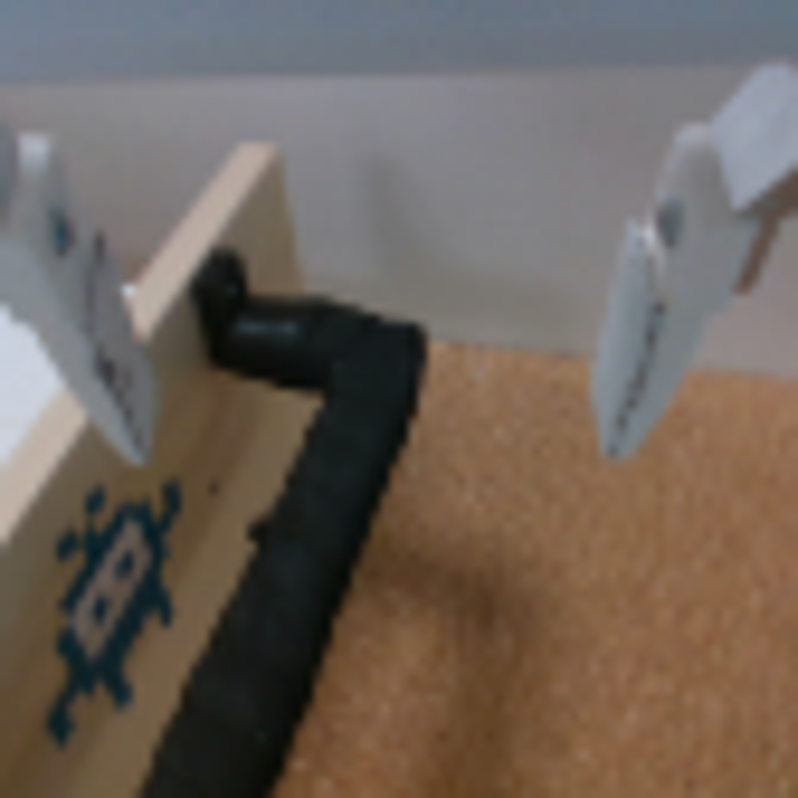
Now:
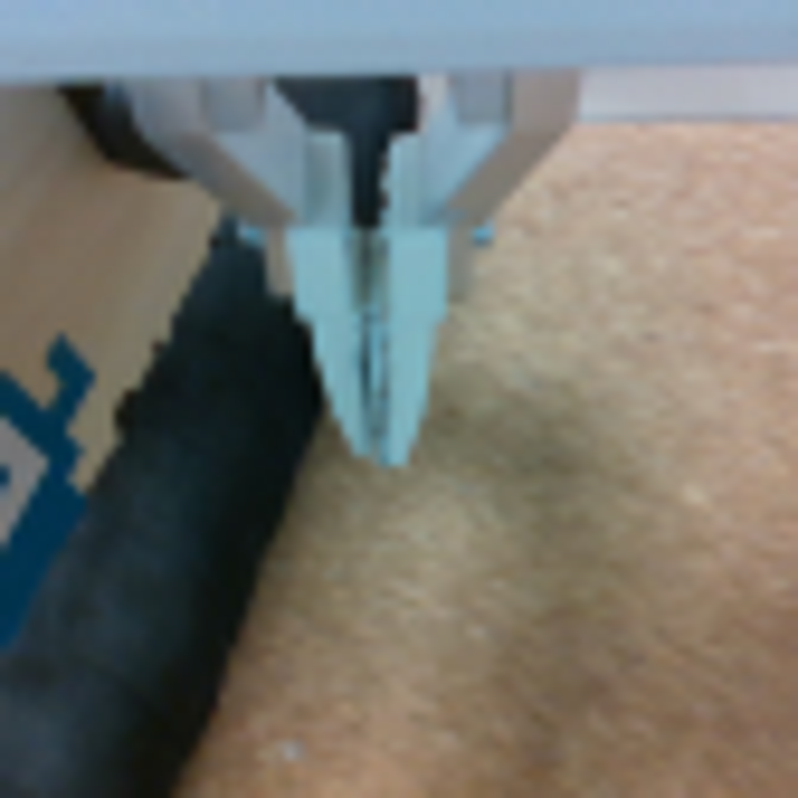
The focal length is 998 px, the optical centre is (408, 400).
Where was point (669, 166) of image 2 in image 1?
hidden
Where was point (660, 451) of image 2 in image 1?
hidden
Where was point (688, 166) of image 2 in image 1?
hidden
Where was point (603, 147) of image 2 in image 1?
hidden
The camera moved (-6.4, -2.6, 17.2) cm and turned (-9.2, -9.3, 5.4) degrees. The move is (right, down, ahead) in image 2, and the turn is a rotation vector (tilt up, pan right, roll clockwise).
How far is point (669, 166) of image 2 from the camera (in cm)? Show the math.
Match in image 1: hidden, so can't triangulate
Depth by eye ≈ 38.1 cm
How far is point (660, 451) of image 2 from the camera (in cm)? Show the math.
Match in image 1: hidden, so can't triangulate
Depth by eye ≈ 31.4 cm
